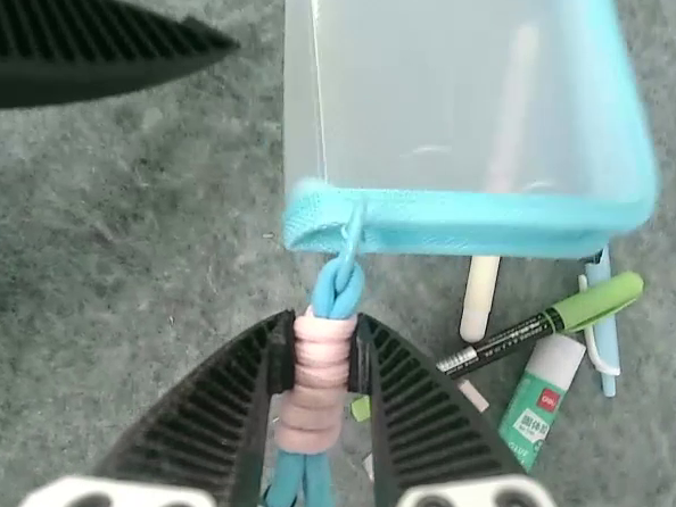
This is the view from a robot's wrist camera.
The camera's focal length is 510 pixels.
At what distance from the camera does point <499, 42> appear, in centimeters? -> approx. 23.3 centimeters
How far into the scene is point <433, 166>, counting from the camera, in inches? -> approx. 9.1 inches
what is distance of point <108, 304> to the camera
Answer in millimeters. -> approx. 216 millimeters
